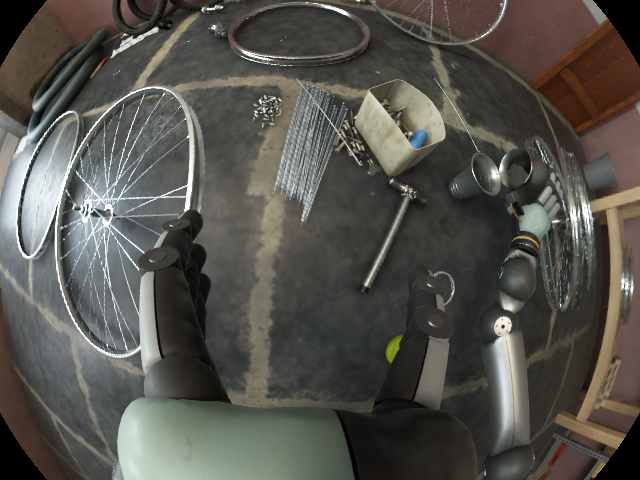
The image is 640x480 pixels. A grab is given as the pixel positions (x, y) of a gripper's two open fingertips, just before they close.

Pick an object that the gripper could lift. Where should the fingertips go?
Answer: [[459, 166], [478, 200]]

